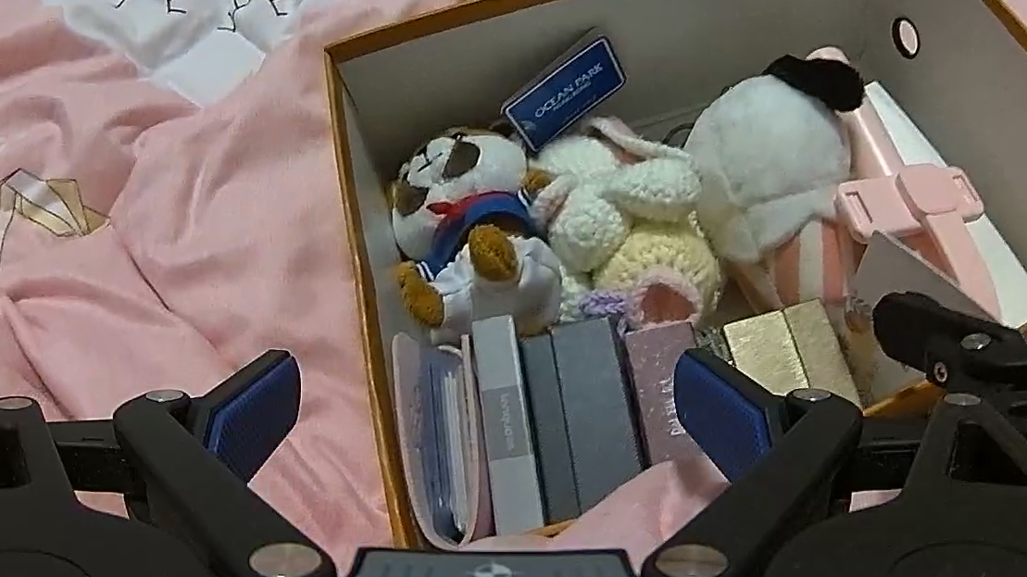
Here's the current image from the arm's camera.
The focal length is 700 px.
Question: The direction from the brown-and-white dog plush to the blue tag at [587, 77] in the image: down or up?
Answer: up

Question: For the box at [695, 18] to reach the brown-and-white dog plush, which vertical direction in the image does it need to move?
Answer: down

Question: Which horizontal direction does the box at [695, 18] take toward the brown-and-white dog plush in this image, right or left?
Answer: left

